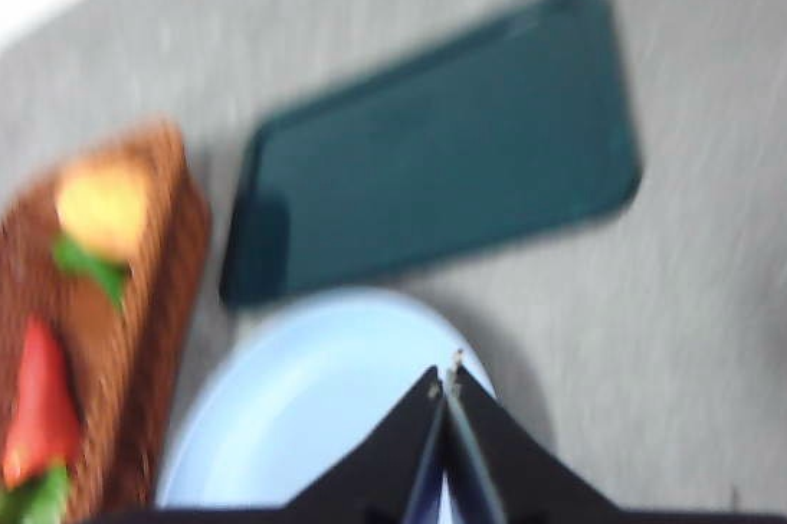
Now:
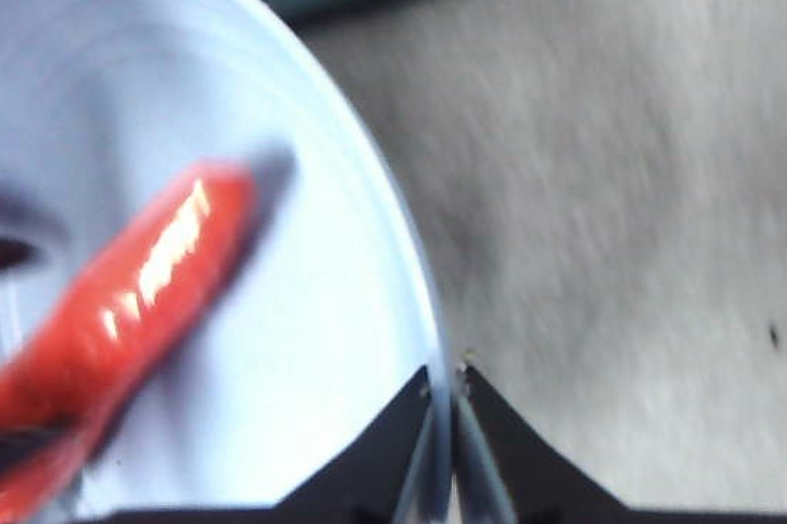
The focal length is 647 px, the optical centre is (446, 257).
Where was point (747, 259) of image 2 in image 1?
[708, 439]
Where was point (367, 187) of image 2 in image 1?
hidden
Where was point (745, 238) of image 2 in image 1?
[705, 423]
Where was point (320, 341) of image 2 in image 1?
hidden
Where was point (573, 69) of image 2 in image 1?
[573, 307]
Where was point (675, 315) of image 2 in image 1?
[661, 486]
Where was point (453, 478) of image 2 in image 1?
on the gripper
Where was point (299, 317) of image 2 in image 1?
hidden
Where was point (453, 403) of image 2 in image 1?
on the gripper
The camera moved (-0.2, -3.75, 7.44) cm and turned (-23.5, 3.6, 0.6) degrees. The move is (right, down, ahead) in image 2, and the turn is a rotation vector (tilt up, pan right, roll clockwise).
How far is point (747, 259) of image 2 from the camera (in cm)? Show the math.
In image 1: (708, 439)
Lens distortion: small
Corrected for the turn = (708, 439) rotated by (23.5, -3.6, -0.6) degrees = (655, 165)
Disparity in y = 165 - 259 = -94 px
Pixels from centre = 165 - 257 = -92 px
Depth = (focal length * move down - pixels from centre * move ahead) / disparity = (647 * (-3.75) - (-92) * 7.44) / (-94) = (-2426.25 - (-684.48)) / (-94) = -1741.77 / (-94) = 18.5 cm
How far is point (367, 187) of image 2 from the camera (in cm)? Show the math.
In image 1: hidden, so can't triangulate
Estimated depth ~ 14.9 cm
